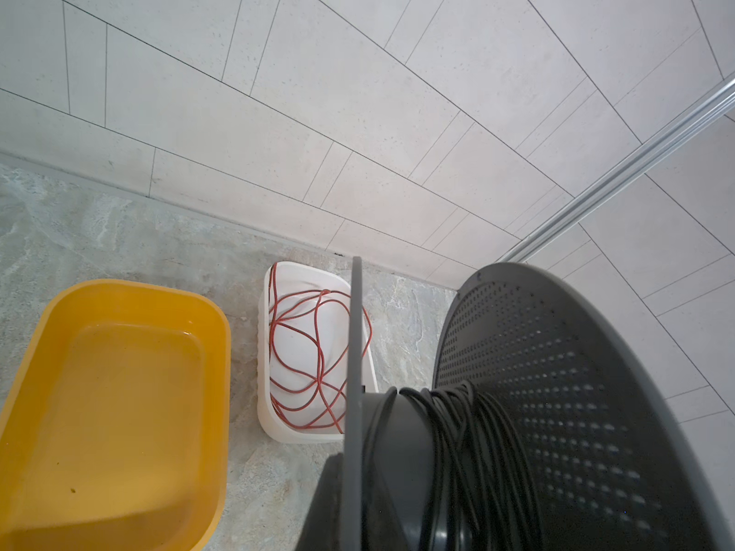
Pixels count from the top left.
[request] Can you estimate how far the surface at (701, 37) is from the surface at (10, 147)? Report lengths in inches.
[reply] 39.3 inches
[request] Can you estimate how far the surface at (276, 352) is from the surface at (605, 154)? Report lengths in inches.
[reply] 28.3 inches
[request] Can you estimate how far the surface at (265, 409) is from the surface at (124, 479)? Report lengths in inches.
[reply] 5.4 inches
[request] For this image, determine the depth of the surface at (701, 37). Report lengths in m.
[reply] 0.526 meters
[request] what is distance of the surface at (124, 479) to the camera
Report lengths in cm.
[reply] 26.3 centimeters
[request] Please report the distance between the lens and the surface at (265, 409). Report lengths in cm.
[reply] 33.0 centimeters
